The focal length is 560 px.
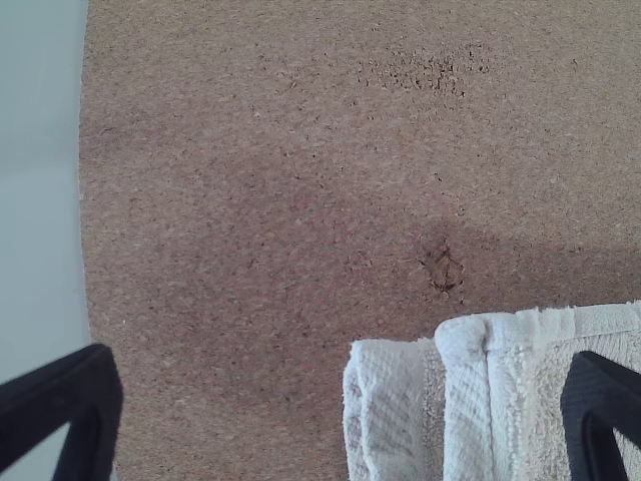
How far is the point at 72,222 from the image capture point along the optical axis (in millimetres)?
171

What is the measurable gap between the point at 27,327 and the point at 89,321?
0.028 m

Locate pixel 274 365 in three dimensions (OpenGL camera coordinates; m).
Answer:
(-0.022, -0.036, -0.171)

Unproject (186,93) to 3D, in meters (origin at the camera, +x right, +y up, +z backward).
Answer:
(-0.055, 0.054, -0.178)

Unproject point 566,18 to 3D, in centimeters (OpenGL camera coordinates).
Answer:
(9.4, 9.9, -19.8)

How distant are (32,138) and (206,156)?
0.237ft

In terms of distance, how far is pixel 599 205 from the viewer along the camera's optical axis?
190 mm

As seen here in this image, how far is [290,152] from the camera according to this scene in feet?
0.587

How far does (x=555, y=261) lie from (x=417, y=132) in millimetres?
67

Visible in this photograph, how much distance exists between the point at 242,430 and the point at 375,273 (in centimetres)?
6.7

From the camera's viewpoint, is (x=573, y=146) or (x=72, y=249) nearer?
(x=72, y=249)

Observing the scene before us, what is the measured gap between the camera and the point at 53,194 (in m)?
0.171

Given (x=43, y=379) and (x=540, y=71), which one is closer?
(x=43, y=379)

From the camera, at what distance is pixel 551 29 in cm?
19.6

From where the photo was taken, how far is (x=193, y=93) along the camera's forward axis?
0.584 ft

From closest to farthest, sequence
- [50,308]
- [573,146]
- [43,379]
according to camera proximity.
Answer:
[43,379] → [50,308] → [573,146]

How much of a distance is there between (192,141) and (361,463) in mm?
118

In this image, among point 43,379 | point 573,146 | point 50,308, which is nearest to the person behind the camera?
point 43,379

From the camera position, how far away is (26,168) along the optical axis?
6.70 inches

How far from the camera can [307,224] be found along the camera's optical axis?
0.177m

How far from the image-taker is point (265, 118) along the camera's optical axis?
17.9cm

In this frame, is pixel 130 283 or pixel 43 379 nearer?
pixel 43 379

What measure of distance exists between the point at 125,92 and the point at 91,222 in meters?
0.048
